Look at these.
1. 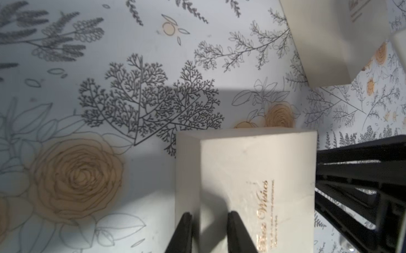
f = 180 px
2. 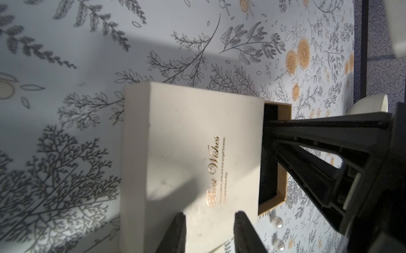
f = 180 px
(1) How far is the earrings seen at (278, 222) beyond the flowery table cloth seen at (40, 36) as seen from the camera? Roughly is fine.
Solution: 0.15 meters.
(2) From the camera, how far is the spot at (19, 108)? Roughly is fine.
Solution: 0.08 meters.
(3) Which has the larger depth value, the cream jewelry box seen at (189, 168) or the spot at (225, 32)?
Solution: The spot at (225, 32).
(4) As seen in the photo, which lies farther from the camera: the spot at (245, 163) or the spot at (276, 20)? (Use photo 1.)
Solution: The spot at (276, 20).
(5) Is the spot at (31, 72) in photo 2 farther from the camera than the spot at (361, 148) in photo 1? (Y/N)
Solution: N.
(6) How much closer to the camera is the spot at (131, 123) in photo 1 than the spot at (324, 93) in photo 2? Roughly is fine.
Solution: 0.22 meters.
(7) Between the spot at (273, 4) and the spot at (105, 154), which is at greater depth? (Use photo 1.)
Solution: The spot at (273, 4).
